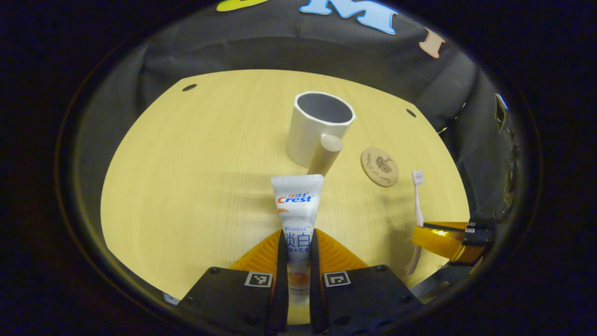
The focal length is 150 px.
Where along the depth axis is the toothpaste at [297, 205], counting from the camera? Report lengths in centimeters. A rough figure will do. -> 13 centimeters
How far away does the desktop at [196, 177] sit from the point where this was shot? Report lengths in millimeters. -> 209 millimeters
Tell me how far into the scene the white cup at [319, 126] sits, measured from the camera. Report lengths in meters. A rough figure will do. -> 0.17 meters
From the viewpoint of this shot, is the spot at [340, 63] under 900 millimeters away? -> Yes
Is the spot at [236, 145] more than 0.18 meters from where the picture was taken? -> Yes
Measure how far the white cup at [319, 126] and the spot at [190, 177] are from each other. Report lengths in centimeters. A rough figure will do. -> 22 centimeters
